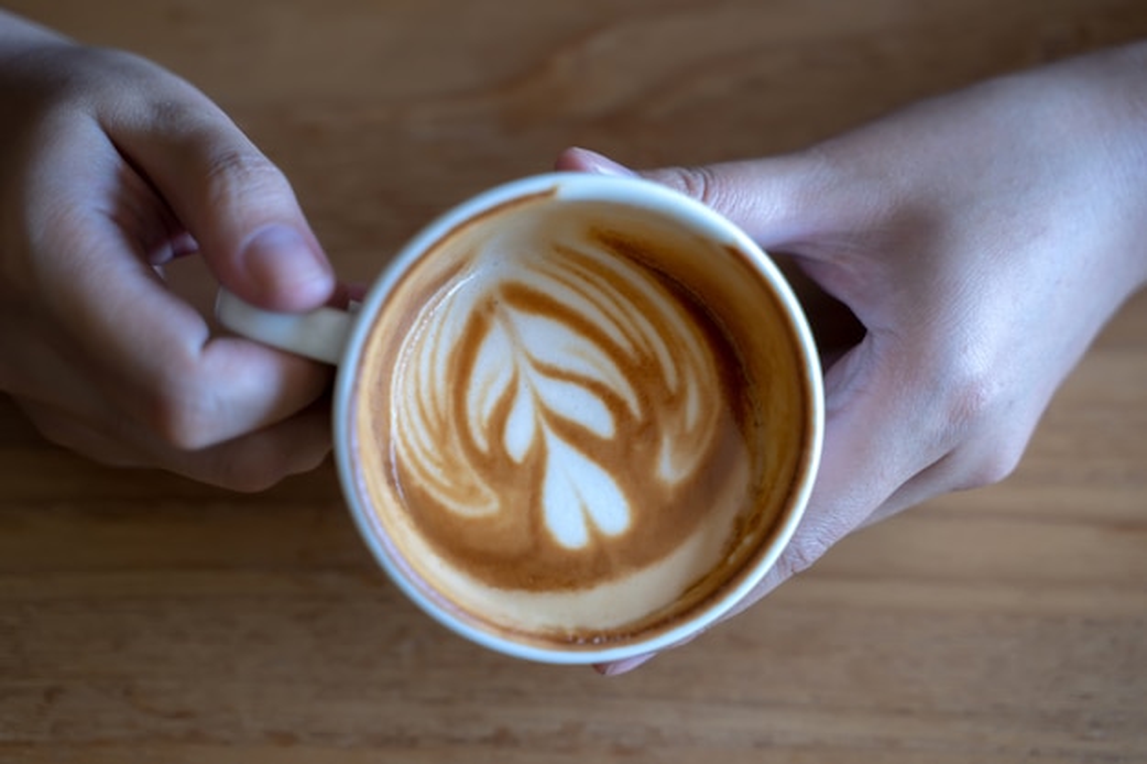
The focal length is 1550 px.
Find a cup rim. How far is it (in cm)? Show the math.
Pixel: (609, 195)
Edges: (568, 664), (587, 173)
Size in pixels = sqrt((587 - 568)**2 + (664 - 173)**2) = 491 px
True size ~ 8.7 cm
Depth = focal length * true size / size in pixels = 1550 * 8.7 / 491 = 27.5 cm
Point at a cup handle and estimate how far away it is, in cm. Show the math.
Pixel: (288, 328)
Edges: (215, 310), (347, 339)
Size in pixels = sqrt((347 - 215)**2 + (339 - 310)**2) = 135 px
True size ~ 2.4 cm
Depth = focal length * true size / size in pixels = 1550 * 2.4 / 135 = 27.6 cm
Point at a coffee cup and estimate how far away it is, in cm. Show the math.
Pixel: (568, 414)
Edges: (222, 321), (810, 475)
Size in pixels = sqrt((810 - 222)**2 + (475 - 321)**2) = 608 px
True size ~ 12.2 cm
Depth = focal length * true size / size in pixels = 1550 * 12.2 / 608 = 31.1 cm
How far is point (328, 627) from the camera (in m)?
0.352
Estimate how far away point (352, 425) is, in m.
0.272
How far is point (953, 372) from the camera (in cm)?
32.0
